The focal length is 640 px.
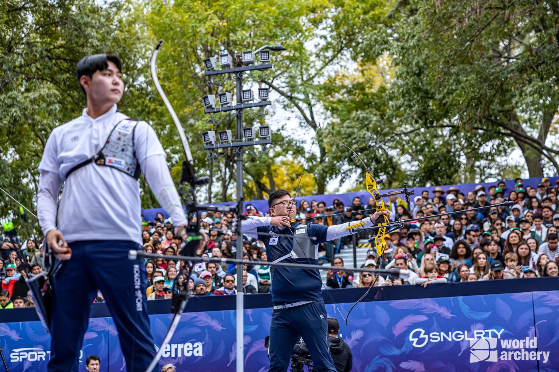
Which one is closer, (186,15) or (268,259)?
(268,259)

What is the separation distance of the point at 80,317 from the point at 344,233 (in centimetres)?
288

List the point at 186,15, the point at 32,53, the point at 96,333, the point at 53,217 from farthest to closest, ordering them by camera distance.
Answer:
the point at 186,15, the point at 32,53, the point at 96,333, the point at 53,217

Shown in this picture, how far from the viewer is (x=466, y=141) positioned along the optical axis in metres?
18.8

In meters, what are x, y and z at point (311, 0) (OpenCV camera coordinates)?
(1.18, -6.89, 23.72)

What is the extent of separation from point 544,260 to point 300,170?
64.2 feet

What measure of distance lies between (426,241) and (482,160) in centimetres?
1437

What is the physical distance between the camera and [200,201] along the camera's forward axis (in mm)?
25703

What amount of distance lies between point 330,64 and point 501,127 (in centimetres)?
857

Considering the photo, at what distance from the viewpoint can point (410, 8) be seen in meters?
19.4

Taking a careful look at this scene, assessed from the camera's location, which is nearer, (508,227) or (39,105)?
(508,227)

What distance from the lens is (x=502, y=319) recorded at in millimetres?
7719

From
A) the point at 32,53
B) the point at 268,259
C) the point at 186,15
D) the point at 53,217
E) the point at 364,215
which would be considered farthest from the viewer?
the point at 186,15

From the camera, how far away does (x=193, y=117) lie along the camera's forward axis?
983 inches

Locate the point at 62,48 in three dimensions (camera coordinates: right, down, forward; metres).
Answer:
(-5.99, -3.80, 17.62)

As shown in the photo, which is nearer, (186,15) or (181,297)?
(181,297)

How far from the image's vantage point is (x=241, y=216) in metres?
3.97

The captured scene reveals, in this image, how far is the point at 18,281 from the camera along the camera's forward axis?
10.4 meters

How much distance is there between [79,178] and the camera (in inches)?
118

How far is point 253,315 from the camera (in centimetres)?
836

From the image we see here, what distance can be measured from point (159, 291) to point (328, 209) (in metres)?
5.60

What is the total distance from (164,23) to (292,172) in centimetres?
880

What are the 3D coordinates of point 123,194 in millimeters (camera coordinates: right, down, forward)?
(-732, 41, 3010)
